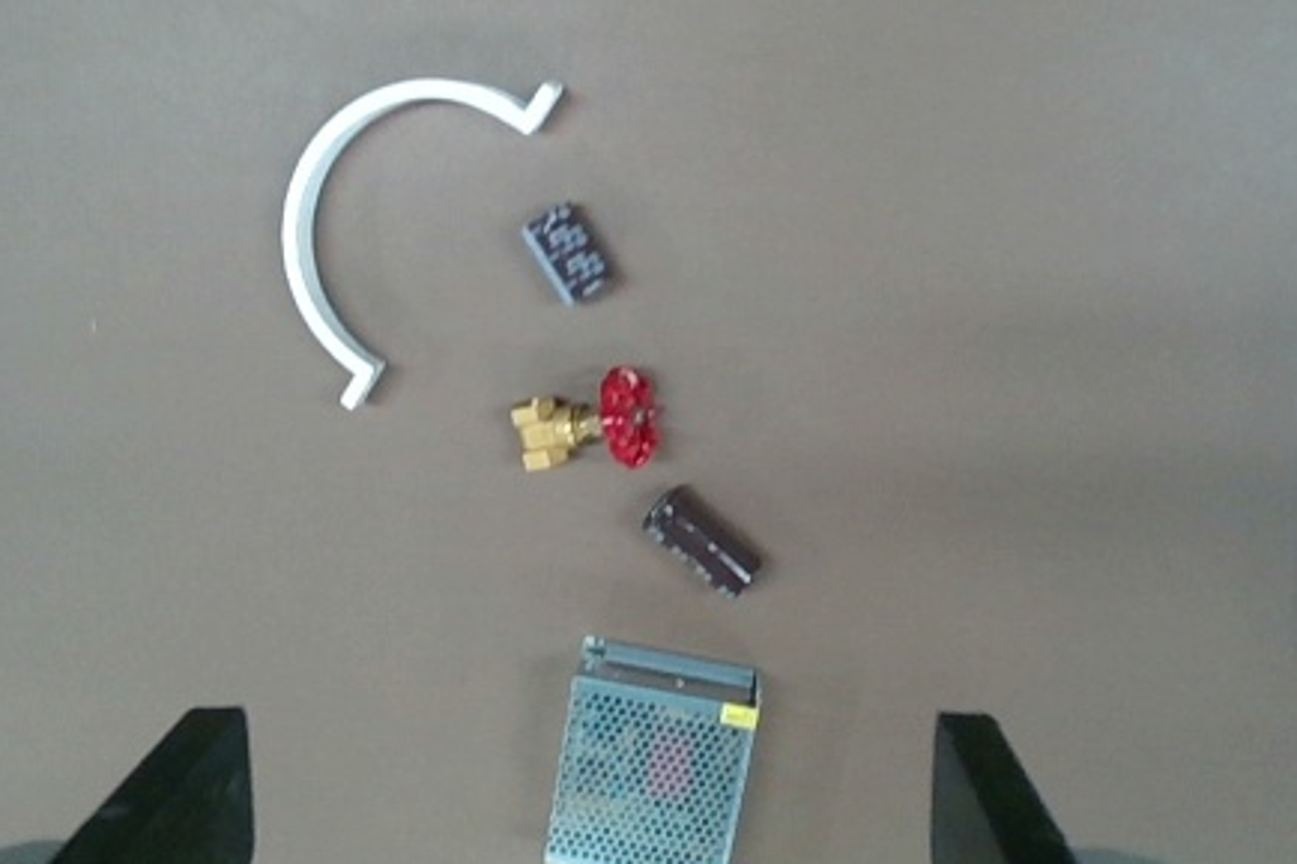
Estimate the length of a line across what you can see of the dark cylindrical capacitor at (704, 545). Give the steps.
Physical size ~ 6.6 cm
Edge pixels: (656, 501), (749, 585)
Apparent size = sqrt((749 - 656)**2 + (585 - 501)**2) = 125 px
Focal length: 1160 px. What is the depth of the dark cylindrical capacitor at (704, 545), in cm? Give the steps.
Distance = focal length * physical size / apparent size = 1160 * 6.6 / 125 = 61.2 cm
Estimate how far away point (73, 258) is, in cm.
63.0
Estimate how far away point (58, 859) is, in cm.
11.7
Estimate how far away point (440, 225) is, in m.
0.617
